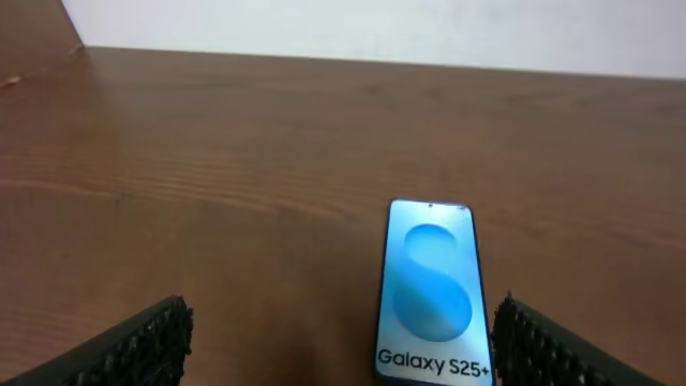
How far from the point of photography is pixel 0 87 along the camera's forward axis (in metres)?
0.494

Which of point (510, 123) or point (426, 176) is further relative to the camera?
point (510, 123)

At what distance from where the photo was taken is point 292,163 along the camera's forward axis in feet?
1.220

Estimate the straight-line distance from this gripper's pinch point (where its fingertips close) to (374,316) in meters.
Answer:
0.161

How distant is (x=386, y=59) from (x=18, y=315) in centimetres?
52.9

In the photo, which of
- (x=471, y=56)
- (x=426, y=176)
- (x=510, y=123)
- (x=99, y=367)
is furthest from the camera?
(x=471, y=56)

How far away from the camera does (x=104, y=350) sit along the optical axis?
64mm

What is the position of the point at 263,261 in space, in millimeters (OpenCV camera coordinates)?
(-66, 54, 280)

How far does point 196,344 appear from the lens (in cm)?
23.1

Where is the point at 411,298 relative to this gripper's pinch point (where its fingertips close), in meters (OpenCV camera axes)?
(0.047, 0.041, 0.153)

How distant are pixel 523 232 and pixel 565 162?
0.422 ft

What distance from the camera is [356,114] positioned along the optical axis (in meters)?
0.444

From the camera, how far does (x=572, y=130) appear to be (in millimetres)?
420

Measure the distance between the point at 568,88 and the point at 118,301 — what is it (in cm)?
59.5

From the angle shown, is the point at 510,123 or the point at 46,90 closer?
the point at 510,123

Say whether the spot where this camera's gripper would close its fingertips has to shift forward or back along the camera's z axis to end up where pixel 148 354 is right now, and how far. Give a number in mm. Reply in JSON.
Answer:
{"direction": "back", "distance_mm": 19}

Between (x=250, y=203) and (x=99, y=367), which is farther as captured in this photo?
(x=250, y=203)

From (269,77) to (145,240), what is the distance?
1.037 feet

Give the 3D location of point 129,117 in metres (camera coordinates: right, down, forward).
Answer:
(-0.275, -0.096, 0.438)

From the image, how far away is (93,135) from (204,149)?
144mm

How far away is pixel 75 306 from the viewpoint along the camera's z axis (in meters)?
0.250

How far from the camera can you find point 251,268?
0.275m

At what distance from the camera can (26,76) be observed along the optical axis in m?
0.522

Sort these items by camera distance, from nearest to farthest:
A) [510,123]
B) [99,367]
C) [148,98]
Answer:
[99,367] → [510,123] → [148,98]

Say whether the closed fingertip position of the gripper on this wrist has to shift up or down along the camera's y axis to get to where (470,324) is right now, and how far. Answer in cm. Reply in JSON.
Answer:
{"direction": "down", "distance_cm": 5.4}

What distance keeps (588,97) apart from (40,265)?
64.9 cm

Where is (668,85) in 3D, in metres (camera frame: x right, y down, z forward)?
(0.475, -0.159, 0.508)
